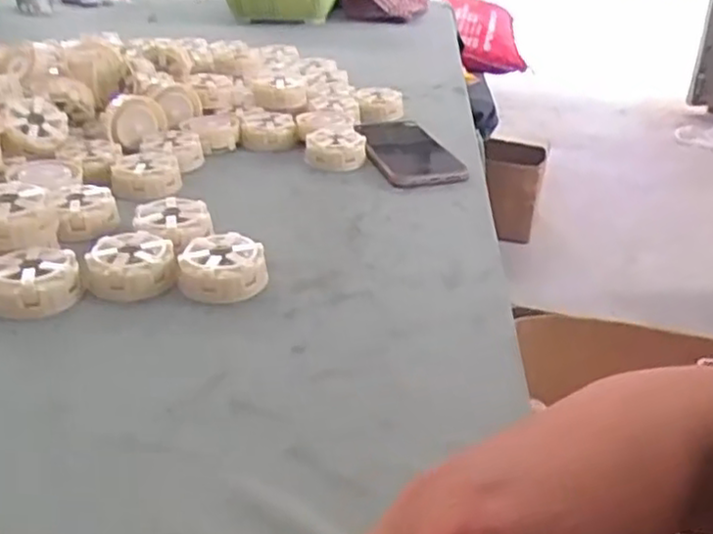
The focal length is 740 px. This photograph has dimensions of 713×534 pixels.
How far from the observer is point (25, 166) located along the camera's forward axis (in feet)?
2.076

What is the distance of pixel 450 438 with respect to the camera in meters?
0.387

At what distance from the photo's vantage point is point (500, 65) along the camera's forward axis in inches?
63.52

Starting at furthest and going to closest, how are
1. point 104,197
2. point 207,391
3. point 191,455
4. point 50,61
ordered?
point 50,61 > point 104,197 > point 207,391 > point 191,455

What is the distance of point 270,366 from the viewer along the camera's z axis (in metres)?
0.449

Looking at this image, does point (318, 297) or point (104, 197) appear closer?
point (318, 297)

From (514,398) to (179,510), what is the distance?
0.188 m

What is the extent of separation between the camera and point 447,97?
0.946 m

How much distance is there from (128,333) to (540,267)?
5.406 ft

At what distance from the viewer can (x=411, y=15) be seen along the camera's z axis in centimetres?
129.1

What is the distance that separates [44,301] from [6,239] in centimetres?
6.5

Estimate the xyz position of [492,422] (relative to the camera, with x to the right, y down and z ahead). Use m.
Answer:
(0.073, 0.084, 0.398)

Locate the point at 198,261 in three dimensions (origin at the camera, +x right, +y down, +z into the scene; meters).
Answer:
(-0.109, -0.004, 0.506)

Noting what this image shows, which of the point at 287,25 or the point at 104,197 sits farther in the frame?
the point at 287,25

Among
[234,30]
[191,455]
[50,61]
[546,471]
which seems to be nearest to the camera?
[546,471]

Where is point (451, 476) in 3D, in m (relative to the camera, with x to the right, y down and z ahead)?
(0.028, 0.063, 0.222)

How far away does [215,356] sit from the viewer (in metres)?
0.449

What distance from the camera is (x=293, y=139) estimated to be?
76.1 cm

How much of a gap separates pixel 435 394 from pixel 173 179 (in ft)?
1.149

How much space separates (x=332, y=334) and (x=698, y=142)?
236.0cm

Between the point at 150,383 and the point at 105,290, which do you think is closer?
the point at 150,383

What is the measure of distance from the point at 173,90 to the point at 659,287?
56.41 inches

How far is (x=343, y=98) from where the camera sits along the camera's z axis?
2.744 feet
